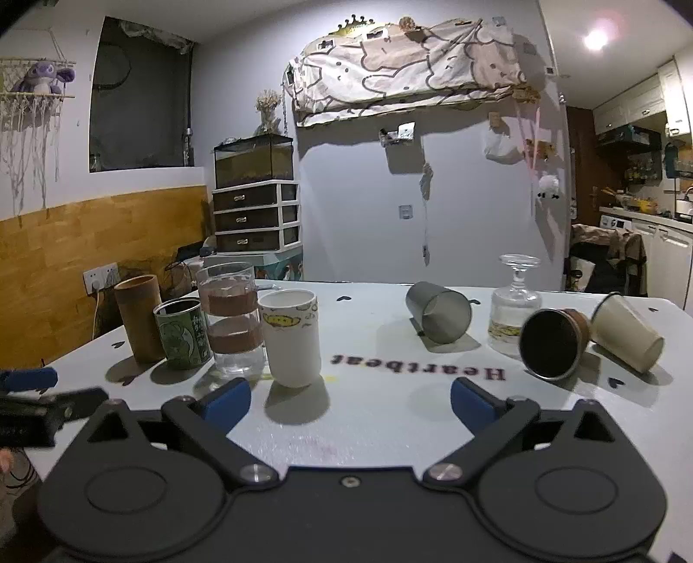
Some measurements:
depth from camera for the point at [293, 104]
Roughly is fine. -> Around 117 cm.
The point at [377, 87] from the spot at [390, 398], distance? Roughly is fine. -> Around 116 cm.
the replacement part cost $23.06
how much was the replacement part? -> the replacement part cost $23.06.
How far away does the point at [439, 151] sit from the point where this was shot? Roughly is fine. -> Around 109 cm.
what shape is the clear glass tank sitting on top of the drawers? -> it's a rectangular box shape.
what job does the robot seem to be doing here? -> sorting or standing up cups
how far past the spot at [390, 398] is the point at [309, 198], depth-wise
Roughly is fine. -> Around 99 cm.
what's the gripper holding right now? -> nothing, it's empty
